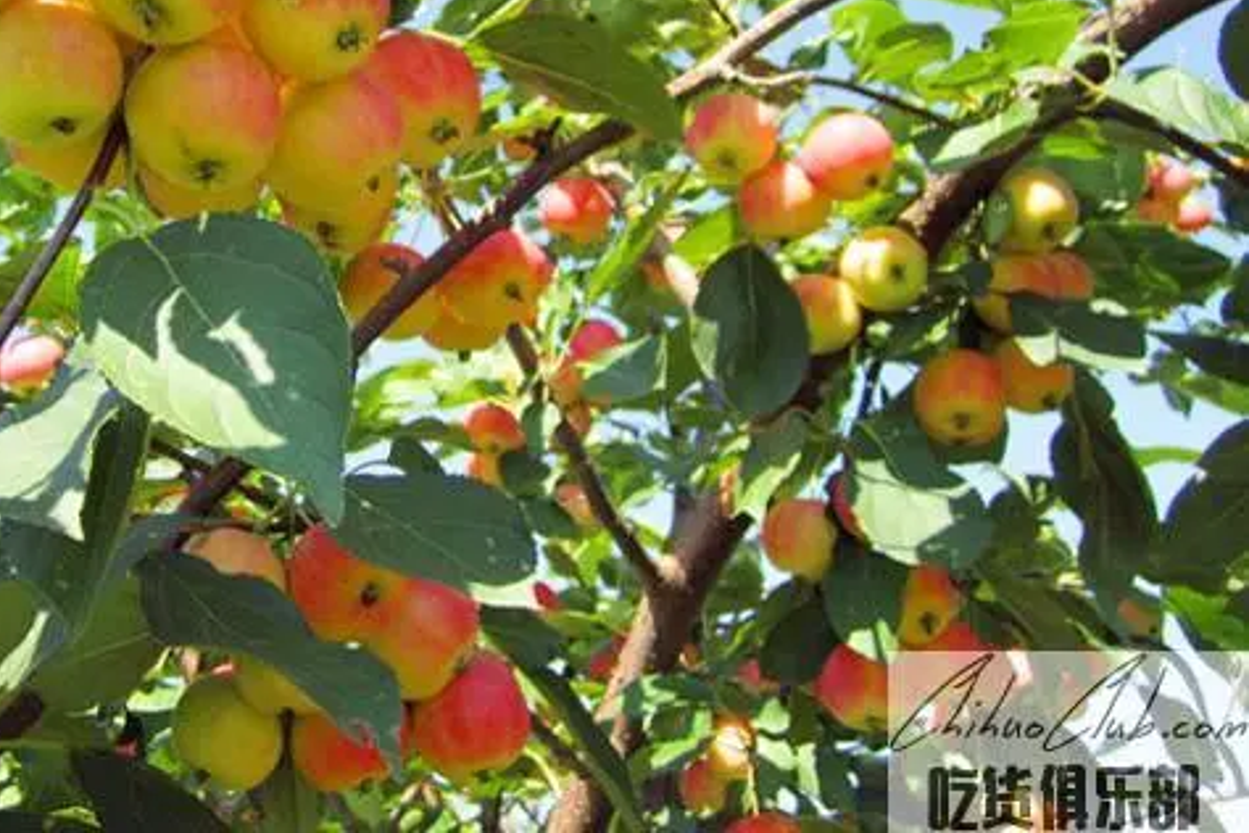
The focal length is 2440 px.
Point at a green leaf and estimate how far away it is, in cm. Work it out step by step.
Position in the image: (230, 344)
Edges: (117, 243), (343, 446)
Size in the image = sqrt((343 - 117)^2 + (446 - 243)^2) = 304 px
Actual size: about 7.0 cm
Distance from the camera = focal length * actual size / size in the image = 2440 * 7.0 / 304 = 56.2 cm
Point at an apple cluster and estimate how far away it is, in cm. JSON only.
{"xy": [180, 6], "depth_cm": 59.8}
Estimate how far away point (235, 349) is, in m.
0.56
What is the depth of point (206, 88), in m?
0.61
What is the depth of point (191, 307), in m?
0.58
